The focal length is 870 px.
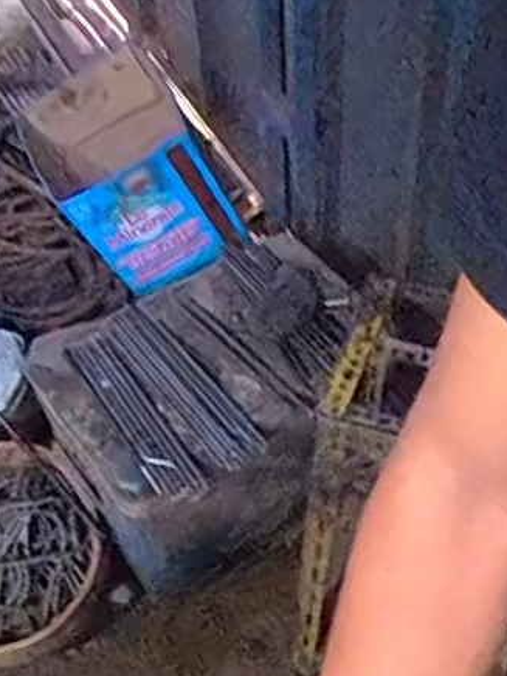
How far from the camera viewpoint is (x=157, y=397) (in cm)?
124.1

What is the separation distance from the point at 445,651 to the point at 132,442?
0.85 m

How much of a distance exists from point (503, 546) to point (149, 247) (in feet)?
4.78

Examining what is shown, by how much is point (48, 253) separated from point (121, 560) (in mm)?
756

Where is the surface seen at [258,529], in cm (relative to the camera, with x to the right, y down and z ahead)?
(0.7, 30.8, 138.1)

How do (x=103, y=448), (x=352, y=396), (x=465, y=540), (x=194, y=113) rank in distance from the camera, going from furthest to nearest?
(x=194, y=113) > (x=103, y=448) > (x=352, y=396) > (x=465, y=540)

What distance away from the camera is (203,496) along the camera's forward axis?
1.21m

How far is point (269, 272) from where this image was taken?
1393 mm

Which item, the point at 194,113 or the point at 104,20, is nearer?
the point at 194,113

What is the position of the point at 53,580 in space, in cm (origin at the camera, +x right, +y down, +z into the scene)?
(-30.1, 36.6, 131.3)

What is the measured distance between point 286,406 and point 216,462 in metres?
0.14

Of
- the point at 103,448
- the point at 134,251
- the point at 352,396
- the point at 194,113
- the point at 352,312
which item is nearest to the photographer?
the point at 352,396

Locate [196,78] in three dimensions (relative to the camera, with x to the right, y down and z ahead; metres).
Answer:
(-0.142, -0.655, 2.276)

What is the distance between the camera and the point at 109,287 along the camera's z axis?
6.033ft

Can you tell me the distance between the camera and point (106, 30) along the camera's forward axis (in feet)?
9.12

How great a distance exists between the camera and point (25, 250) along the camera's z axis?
188.7cm

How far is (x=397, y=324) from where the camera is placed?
3.630ft

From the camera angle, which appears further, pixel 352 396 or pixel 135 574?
pixel 135 574

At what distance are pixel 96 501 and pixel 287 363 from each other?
14.19 inches

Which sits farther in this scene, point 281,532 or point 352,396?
point 281,532

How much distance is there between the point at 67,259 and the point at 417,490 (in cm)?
155.3

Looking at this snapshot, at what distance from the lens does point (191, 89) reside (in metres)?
2.24

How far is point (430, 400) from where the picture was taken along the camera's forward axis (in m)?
0.36
